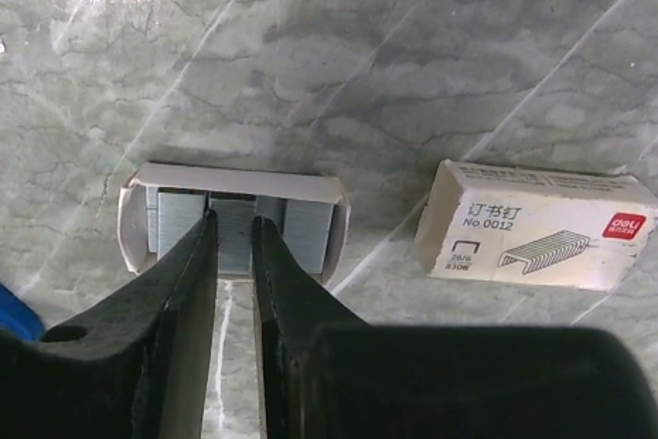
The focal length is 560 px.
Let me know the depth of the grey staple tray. 14.5 cm
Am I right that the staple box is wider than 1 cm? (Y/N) Y
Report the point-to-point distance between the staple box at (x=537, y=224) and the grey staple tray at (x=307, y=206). 5.9 cm
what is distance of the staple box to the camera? 14.2 cm
